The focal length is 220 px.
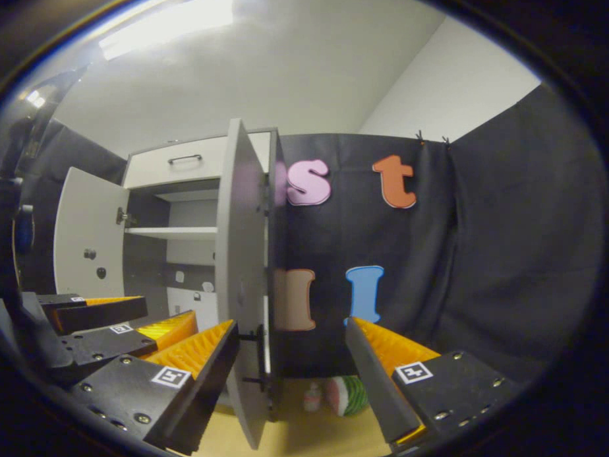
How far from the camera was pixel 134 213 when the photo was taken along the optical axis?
21.19 inches

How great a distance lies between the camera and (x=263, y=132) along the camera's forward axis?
1.750 ft

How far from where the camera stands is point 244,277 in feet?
1.09

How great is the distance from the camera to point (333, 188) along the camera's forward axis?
0.86 meters

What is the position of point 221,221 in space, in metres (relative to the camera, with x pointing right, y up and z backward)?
(-0.111, 0.012, -0.266)

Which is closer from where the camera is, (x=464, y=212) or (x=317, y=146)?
(x=464, y=212)

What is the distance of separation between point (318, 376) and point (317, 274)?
545 mm

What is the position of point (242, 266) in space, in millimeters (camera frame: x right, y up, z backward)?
(-100, -69, -328)

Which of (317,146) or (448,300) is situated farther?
(317,146)

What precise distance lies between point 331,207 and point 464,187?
2.024 ft

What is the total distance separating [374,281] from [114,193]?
0.98 meters

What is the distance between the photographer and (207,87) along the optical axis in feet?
4.36

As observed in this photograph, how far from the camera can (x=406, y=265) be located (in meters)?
0.77

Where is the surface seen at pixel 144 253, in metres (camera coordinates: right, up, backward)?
(-0.564, -0.097, -0.588)

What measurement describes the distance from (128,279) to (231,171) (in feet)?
1.88

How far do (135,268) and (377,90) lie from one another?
90.94 inches

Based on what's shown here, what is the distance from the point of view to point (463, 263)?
68.2cm

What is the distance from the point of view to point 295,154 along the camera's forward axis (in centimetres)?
91.5

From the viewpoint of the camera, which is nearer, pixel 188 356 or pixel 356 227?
pixel 188 356

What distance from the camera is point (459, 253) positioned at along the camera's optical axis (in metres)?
0.70

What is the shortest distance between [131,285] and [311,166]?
87.4cm
